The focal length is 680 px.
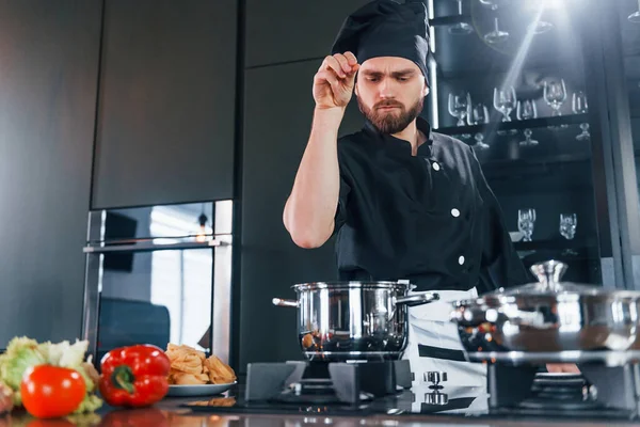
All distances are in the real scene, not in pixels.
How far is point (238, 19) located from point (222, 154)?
0.47 metres

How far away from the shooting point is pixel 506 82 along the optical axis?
7.27ft

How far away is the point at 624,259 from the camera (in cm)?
191

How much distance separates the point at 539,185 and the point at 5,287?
190 centimetres

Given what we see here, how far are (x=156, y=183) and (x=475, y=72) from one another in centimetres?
113

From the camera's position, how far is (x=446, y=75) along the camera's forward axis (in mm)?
2281

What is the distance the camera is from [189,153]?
2268 mm

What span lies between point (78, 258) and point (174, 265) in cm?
39

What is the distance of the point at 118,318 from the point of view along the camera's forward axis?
2297mm

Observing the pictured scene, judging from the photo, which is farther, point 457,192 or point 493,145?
point 493,145

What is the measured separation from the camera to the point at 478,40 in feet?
7.25

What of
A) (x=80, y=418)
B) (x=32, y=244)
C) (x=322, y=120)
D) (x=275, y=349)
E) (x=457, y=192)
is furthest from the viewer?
(x=32, y=244)

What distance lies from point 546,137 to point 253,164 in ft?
3.06

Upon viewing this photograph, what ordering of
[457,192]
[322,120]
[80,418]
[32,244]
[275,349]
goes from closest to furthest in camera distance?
[80,418] → [322,120] → [457,192] → [275,349] → [32,244]

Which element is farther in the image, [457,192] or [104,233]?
[104,233]

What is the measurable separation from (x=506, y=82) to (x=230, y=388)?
59.5 inches

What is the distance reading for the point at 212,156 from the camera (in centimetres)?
223

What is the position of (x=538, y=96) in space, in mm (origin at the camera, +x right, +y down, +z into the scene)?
(710, -380, 2207)

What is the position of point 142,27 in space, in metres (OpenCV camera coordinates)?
(-0.64, -0.67, 2.45)

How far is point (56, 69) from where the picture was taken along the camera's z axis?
2557mm

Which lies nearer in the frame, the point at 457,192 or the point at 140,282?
the point at 457,192

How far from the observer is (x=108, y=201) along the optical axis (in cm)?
236

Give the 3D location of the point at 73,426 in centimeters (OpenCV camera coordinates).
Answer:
(-23, 20, 64)
